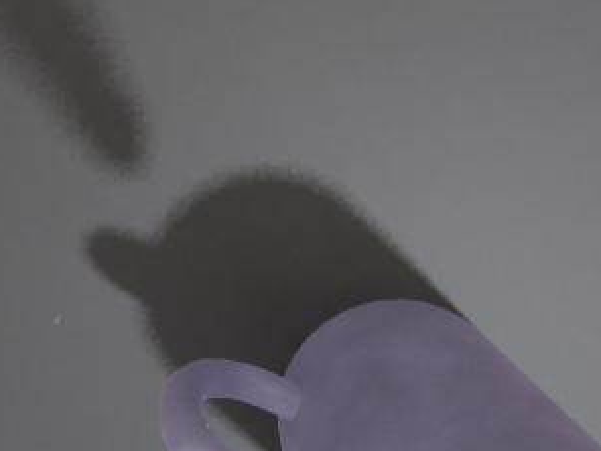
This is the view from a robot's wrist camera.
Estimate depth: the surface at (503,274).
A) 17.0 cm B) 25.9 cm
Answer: B
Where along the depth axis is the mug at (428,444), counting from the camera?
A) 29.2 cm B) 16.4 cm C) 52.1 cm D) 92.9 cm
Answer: B
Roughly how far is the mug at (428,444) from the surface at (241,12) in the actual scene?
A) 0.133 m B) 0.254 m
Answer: A
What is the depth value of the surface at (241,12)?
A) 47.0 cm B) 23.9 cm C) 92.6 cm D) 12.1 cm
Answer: B
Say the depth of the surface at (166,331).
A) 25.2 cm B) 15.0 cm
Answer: A
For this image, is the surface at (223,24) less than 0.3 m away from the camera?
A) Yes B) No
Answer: A
